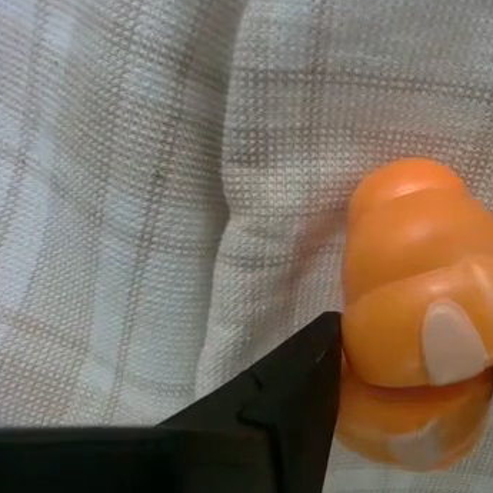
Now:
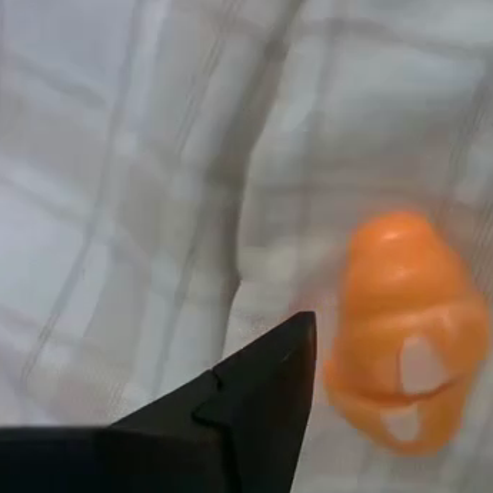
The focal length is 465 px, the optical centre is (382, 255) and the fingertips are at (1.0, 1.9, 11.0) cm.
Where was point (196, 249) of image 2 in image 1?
[165, 175]
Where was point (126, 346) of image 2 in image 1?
[78, 315]
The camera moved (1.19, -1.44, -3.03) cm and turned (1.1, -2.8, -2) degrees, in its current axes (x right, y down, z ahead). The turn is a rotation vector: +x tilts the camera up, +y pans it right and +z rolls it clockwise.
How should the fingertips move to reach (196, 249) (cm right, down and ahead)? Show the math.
In image 1: (165, 175)
Lens distortion: small
Without the rotation = (165, 175) rotated by (-1.1, 2.8, 2) degrees = (195, 179)
Parallax in y = 179 − 249 = -70 px
Pixels from centre = 179 − 255 = -76 px
Depth = (focal length × move down − pixels from centre × move ahead) / parallax = (465 × (-1.44) − (-76) × (-3.03)) / (-70) = (-669.6 − 230.28) / (-70) = -899.88 / (-70) = 12.9 cm
Right of the camera = (x − centre x) × depth / focal length = (196 − 382) × 12.9 / 465 = -5.2 cm
Down from the camera = (y − centre y) × depth / focal length = (249 − 255) × 12.9 / 465 = -0.2 cm
From the fingertips = (right, down, depth) − fingertips = (-5.2, -0.2, 12.9) − (1.0, 1.9, 11.0) = (-6.2, -2.1, 1.9) cm
Between the fingers? no
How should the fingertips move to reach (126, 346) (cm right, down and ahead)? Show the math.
In image 1: (78, 315)
Lens distortion: small
Without the rotation = (78, 315) rotated by (-1.1, 2.8, 2) degrees = (107, 312)
Parallax in y = 312 − 346 = -34 px
Pixels from centre = 312 − 255 = 57 px
Depth = (focal length × move down − pixels from centre × move ahead) / parallax = (465 × (-1.44) − 57 × (-3.03)) / (-34) = (-669.6 − (-172.71)) / (-34) = -496.89 / (-34) = 14.6 cm
Right of the camera = (x − centre x) × depth / focal length = (126 − 382) × 14.6 / 465 = -8.0 cm
Down from the camera = (y − centre y) × depth / focal length = (346 − 255) × 14.6 / 465 = 2.9 cm
From the fingertips = (right, down, depth) − fingertips = (-8.0, 2.9, 14.6) − (1.0, 1.9, 11.0) = (-9.0, 1.0, 3.6) cm
Between the fingers? no
